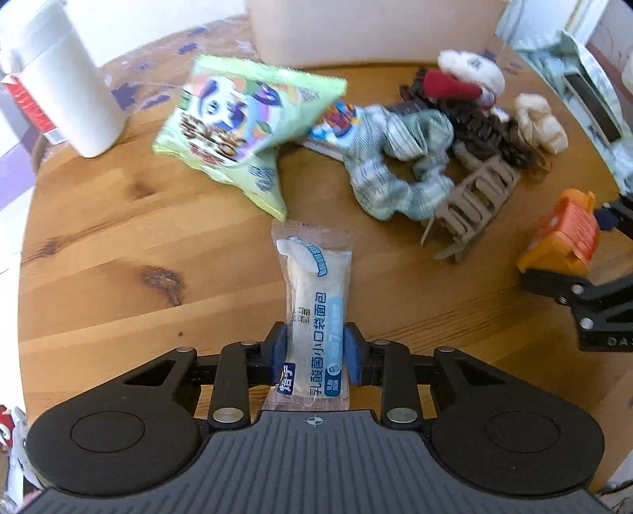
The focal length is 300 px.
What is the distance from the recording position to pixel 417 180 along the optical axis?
0.667ft

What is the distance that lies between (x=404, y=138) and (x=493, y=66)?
0.404 ft

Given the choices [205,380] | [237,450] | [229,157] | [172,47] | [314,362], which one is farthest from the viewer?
[172,47]

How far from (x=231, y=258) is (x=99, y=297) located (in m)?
0.114

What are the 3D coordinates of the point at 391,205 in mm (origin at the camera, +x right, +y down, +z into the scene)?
(47, -38, 184)

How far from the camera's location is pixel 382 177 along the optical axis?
18.1 centimetres

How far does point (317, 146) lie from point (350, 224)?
66mm

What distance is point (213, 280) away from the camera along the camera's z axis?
19.0cm

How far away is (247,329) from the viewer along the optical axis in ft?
0.583

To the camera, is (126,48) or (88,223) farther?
(126,48)

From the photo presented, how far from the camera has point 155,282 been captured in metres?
0.186

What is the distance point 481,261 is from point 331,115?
15.3cm

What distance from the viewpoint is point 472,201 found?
0.162 meters

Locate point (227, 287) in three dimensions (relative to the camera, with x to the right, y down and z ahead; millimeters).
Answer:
(-60, 15, 188)

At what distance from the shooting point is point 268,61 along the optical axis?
0.751 feet

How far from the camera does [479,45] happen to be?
0.229 meters

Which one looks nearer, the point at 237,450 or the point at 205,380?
the point at 237,450

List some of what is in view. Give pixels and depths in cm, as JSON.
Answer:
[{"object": "bread packet", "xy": [315, 316], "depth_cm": 14.2}]
